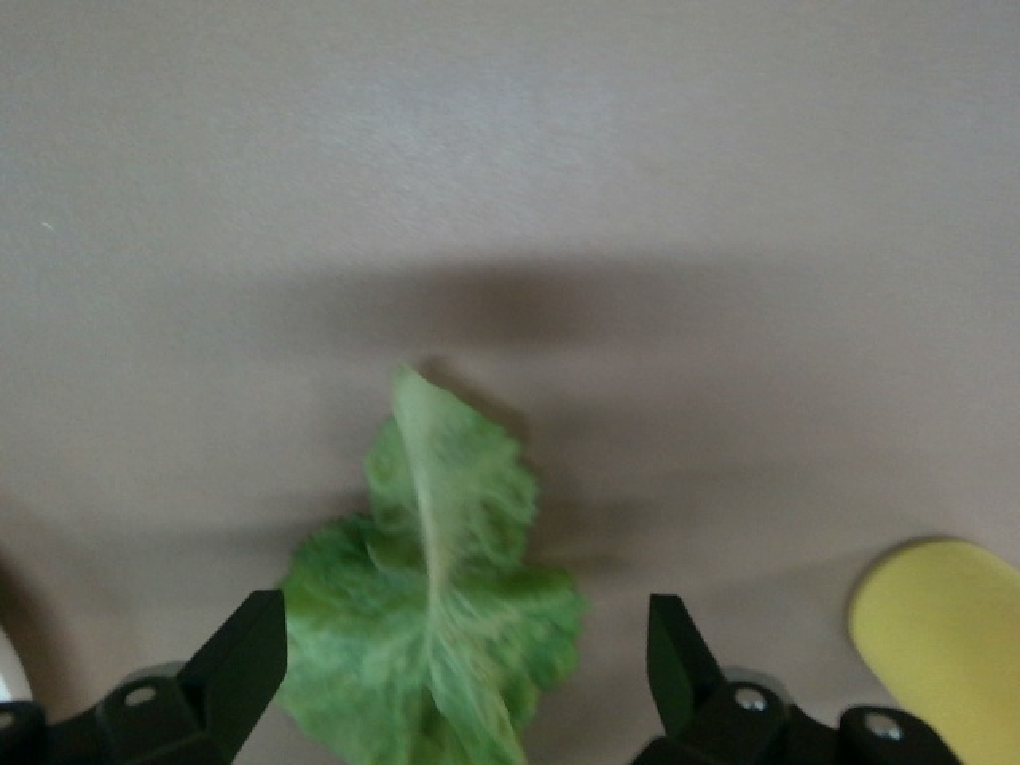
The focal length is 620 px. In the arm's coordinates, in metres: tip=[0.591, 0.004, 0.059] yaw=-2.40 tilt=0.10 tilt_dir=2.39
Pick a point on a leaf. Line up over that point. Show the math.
Leaf: pixel (434, 630)
Where the gripper would land: (479, 531)
Error right in the picture ~ -0.017 m
Error up in the picture ~ -0.040 m
Picture right, in the arm's axes = (cos(yaw), sin(yaw)) = (cos(-2.40), sin(-2.40)) = (-0.737, -0.675)
Picture up, in the arm's axes = (-sin(yaw), cos(yaw)) = (0.675, -0.737)
Move = error right * picture right + error up * picture up = -0.017 * (-0.737, -0.675) + (-0.040) * (0.675, -0.737) = (-0.014, 0.041) m
Target = tip + move = (0.591, 0.004) + (-0.014, 0.041) = (0.577, 0.045) m
Length of the move = sqrt((-0.014)**2 + 0.041**2) = 0.043 m
Already lined up (within 0.02 m)? 0.043 >= 0.02, so no
